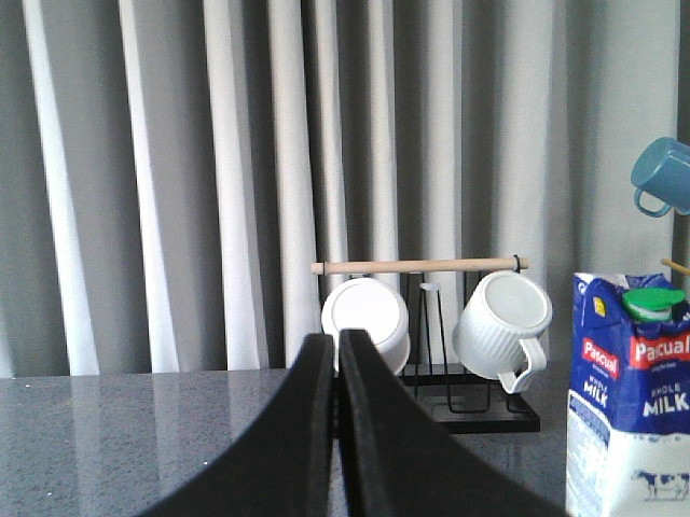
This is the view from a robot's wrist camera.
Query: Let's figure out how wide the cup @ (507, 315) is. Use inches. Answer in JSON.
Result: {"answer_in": 3.3}
